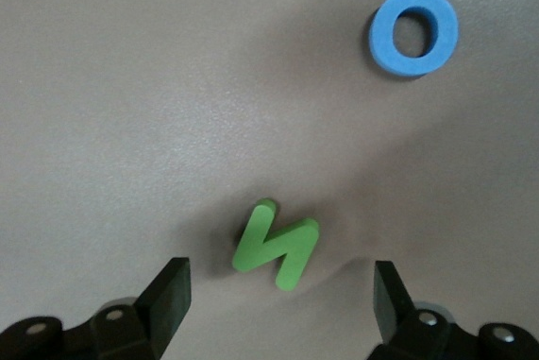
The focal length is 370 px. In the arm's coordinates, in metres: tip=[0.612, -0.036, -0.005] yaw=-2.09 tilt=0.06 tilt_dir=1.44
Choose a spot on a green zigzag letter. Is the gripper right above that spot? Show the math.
Green zigzag letter: pixel (276, 244)
Spot straight below the gripper: (282, 282)
Gap right in the picture ≈ -0.001 m
Gap up in the picture ≈ 0.022 m
Picture right, in the arm's axes = (cos(yaw), sin(yaw)) = (cos(-2.09), sin(-2.09)) = (-0.496, -0.868)
Picture up, in the arm's axes = (-sin(yaw), cos(yaw)) = (0.868, -0.496)
Move = gap right · picture right + gap up · picture up = -0.001 · (-0.496, -0.868) + 0.022 · (0.868, -0.496) = (0.020, -0.010) m
New position = tip + move = (0.612, -0.036) + (0.020, -0.010) = (0.632, -0.046) m
Distance to move = √(0.020² + (-0.010)²) = 0.022 m
Lined up (within 0.02 m)? 0.022 ≥ 0.02, so no
